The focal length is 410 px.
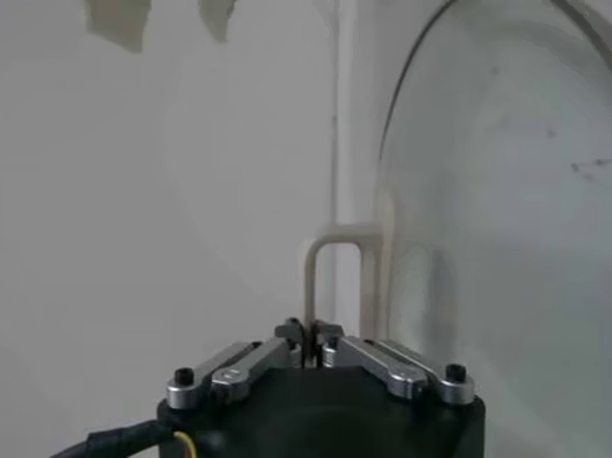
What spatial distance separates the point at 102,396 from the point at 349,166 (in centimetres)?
51.7

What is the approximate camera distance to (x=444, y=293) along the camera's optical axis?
0.780 ft

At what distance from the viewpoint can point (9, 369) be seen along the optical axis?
60.0 cm

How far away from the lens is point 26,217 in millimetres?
562

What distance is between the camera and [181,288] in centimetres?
59.7

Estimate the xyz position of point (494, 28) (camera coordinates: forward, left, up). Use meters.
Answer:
(0.179, -0.081, 0.086)

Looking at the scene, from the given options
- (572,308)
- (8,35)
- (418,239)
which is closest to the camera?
(572,308)

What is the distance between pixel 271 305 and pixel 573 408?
0.50m

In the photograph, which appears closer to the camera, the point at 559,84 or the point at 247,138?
the point at 559,84

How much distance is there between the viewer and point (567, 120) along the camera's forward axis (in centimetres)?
13.8

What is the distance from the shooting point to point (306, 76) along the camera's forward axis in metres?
0.56

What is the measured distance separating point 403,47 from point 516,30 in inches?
5.47

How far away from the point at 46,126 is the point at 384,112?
468mm

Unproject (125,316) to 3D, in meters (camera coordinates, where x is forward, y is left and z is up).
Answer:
(0.599, 0.272, -0.132)

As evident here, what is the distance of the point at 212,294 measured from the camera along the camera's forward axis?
1.975 feet

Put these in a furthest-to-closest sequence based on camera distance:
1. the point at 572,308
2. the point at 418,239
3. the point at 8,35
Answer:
the point at 8,35
the point at 418,239
the point at 572,308

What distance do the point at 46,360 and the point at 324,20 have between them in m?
0.64

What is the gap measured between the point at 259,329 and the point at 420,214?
409mm

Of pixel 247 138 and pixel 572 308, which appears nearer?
pixel 572 308

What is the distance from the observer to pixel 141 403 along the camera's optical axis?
62.6cm

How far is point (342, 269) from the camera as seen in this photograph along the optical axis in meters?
0.56

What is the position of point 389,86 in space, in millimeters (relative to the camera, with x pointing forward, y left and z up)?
(327, -65, 112)

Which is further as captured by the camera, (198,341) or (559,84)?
(198,341)
